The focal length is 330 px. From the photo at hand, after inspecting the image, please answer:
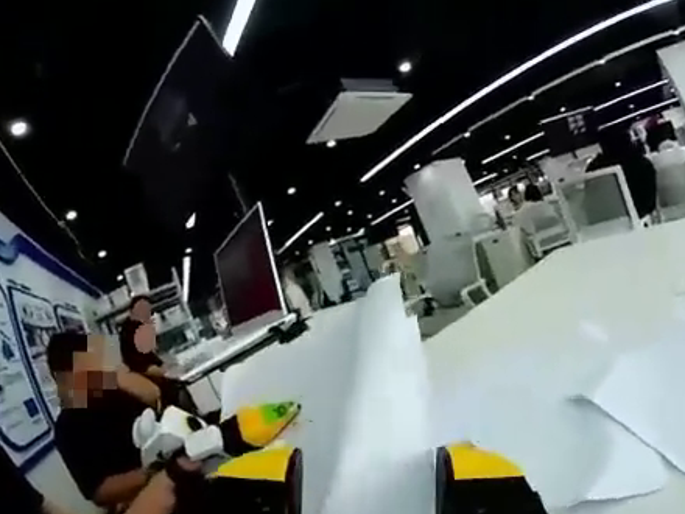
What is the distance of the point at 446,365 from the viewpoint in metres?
0.445

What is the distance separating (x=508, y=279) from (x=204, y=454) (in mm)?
3572

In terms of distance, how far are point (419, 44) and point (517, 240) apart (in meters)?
2.312

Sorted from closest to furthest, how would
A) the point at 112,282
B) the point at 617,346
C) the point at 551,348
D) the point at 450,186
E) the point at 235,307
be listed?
1. the point at 617,346
2. the point at 551,348
3. the point at 235,307
4. the point at 112,282
5. the point at 450,186

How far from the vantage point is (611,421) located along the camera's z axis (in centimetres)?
16.0

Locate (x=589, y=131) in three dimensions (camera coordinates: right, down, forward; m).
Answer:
(2.103, -1.205, 2.128)

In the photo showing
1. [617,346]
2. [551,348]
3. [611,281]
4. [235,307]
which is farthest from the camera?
[235,307]

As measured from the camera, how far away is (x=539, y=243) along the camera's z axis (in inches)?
120.37

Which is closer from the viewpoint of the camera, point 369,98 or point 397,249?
point 369,98

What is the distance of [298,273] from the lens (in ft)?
17.112

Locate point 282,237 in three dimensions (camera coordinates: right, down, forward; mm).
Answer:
(-966, -325, 5241)

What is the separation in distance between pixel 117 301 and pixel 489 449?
500.8cm

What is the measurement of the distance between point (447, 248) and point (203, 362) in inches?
84.98

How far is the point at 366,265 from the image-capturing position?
5.254m

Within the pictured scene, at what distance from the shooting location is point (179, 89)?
0.649 meters

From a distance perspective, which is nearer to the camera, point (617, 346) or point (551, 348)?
point (617, 346)

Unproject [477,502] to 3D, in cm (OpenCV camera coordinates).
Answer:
(3.4, 6.3, 6.2)

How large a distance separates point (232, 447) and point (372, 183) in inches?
231.40

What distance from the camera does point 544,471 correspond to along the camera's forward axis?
0.515ft

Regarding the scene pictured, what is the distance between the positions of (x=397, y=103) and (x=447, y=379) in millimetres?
3402

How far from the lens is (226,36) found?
1606 millimetres

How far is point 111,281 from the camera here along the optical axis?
4424mm

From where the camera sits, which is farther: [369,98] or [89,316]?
[89,316]
